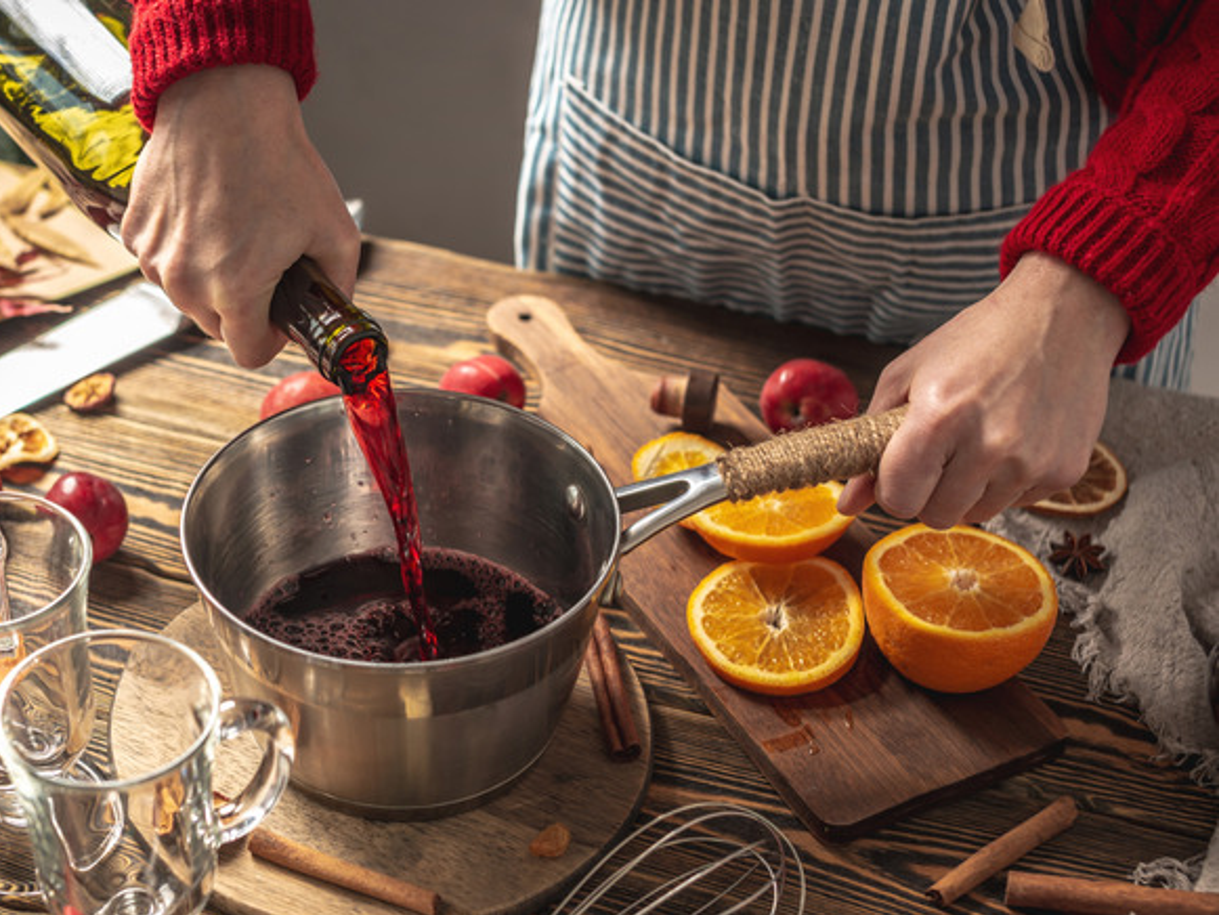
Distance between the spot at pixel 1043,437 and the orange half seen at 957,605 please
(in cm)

about 7.2 cm

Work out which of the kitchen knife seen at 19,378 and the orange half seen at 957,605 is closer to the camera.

the orange half

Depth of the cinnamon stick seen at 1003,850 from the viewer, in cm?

about 61.7 cm

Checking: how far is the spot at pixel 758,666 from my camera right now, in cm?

about 66.7 cm

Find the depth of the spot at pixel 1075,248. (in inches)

about 25.2 in

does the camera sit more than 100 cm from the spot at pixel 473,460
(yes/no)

no

